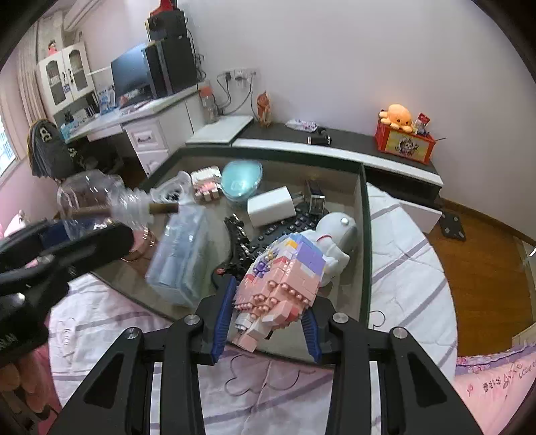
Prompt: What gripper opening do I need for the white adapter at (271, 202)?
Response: 5.0 cm.

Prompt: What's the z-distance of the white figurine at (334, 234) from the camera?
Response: 17.1 cm.

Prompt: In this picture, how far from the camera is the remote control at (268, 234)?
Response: 21.8 cm.

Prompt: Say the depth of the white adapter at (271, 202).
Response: 21.8 cm.

